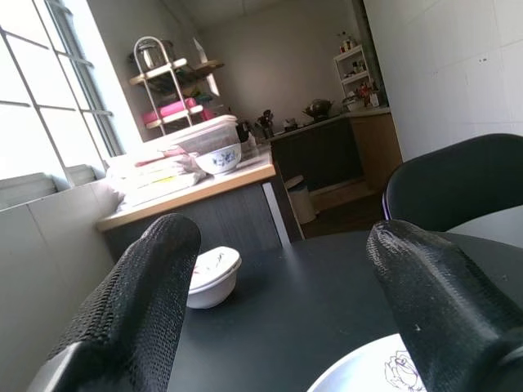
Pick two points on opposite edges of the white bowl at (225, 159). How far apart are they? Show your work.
Actual span: about 10.3 cm
Edges: (201, 168), (240, 155)
Apparent span = sqrt((240 - 201)^2 + (168 - 155)^2) = 41 px
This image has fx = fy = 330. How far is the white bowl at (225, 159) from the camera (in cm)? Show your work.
Distance = focal length * actual span / apparent span = 330 * 10.3 / 41 = 82.9 cm
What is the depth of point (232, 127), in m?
1.05
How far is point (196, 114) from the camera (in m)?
1.20
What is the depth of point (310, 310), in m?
0.44
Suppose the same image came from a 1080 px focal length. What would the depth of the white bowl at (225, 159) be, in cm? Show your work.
Distance = focal length * actual span / apparent span = 1080 * 10.3 / 41 = 271.3 cm
